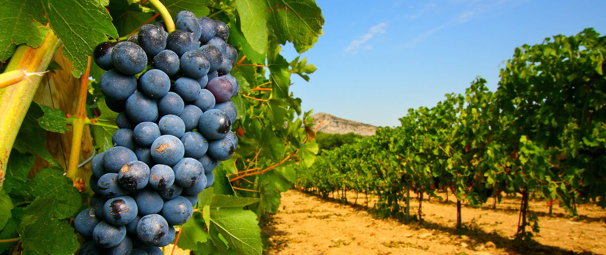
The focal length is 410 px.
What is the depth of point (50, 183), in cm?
19.9
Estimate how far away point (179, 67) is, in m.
0.17
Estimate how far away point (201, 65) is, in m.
0.17
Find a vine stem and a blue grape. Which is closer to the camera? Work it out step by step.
Vine stem: pixel (78, 129), depth ≈ 20.7 cm
Blue grape: pixel (117, 85), depth ≈ 16.0 cm
Comparison: 16.0 < 20.7
Closer: blue grape
